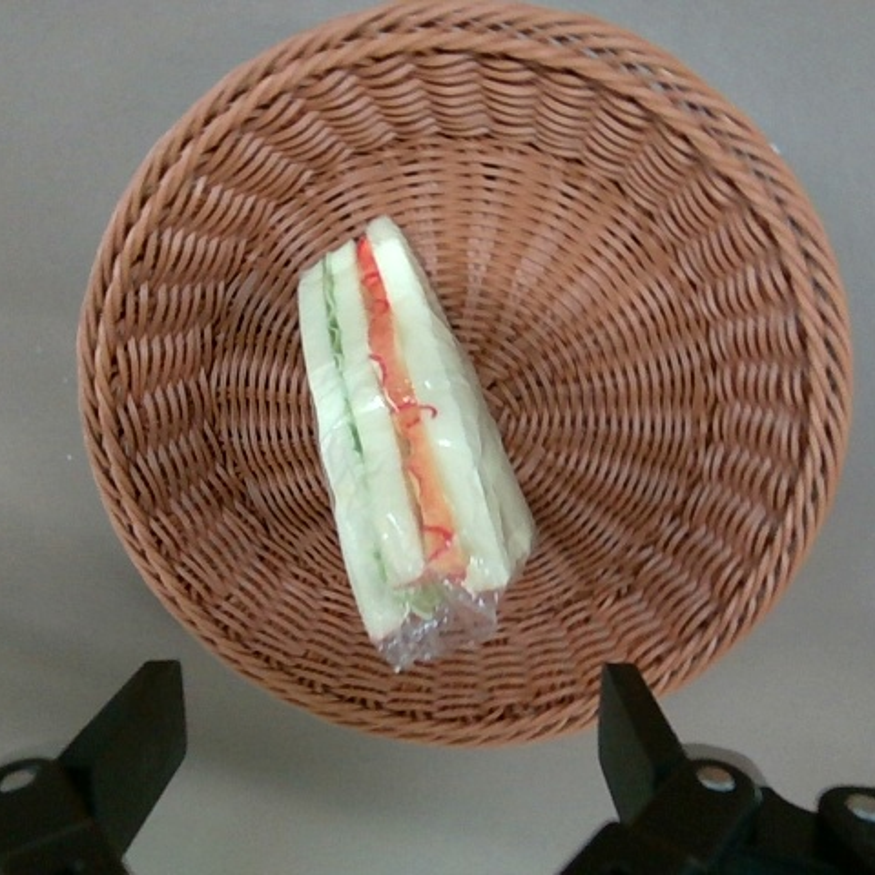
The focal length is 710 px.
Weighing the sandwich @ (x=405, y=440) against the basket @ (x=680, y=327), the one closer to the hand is the sandwich.
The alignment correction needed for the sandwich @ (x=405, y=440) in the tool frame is 0.1 cm left and 4.4 cm up.
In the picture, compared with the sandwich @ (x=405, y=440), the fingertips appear lower.
